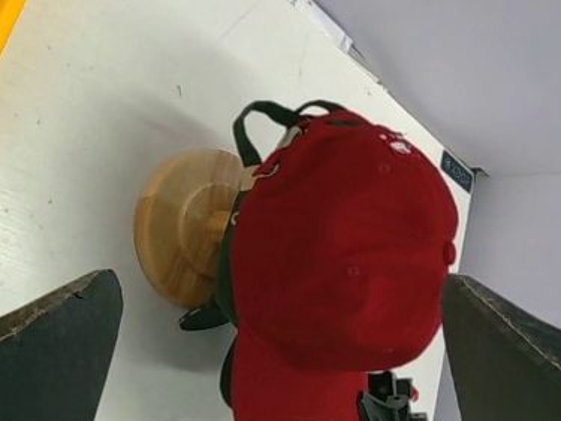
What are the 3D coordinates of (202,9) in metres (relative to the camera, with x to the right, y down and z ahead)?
(-0.076, -0.198, 0.583)

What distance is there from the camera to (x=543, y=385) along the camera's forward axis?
0.278 feet

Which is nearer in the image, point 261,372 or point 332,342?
point 332,342

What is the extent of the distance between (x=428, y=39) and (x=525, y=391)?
27.03 inches

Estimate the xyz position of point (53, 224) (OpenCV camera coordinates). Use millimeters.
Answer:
(-181, 12, 473)

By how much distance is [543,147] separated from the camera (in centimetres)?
89.2

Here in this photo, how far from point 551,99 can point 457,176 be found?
22.8 cm

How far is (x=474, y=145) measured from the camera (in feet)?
3.112

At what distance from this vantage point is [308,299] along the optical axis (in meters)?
0.390

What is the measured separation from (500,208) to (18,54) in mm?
809

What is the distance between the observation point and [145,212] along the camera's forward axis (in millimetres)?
520

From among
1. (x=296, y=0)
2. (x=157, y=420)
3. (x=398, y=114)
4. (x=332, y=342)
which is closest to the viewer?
(x=332, y=342)

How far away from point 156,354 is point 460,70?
1.700ft

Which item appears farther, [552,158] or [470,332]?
[552,158]

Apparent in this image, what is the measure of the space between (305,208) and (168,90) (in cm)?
23.5

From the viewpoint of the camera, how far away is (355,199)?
38.2 cm

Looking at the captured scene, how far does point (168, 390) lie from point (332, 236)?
26.7cm

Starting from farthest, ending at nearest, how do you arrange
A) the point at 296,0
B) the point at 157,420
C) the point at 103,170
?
the point at 296,0
the point at 157,420
the point at 103,170

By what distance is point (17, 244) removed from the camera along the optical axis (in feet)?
1.489

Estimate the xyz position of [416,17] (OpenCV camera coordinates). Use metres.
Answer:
(0.159, -0.226, 0.683)

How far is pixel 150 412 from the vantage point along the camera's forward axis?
535 millimetres

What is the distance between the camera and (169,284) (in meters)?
0.536

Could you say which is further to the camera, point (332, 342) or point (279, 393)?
point (279, 393)
